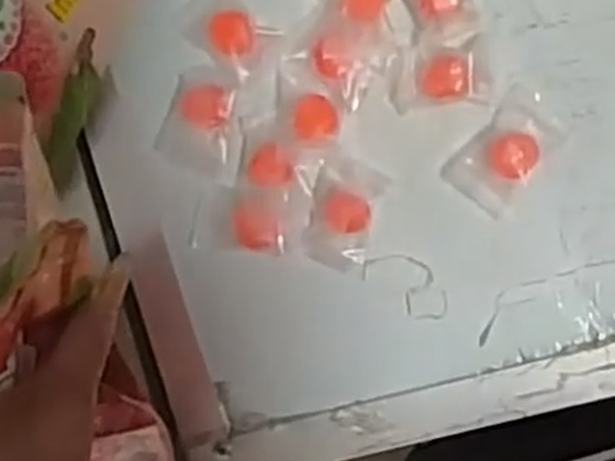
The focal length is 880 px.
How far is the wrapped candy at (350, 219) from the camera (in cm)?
40.7
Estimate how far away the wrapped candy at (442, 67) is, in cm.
39.4
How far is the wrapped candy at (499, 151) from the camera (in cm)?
39.4
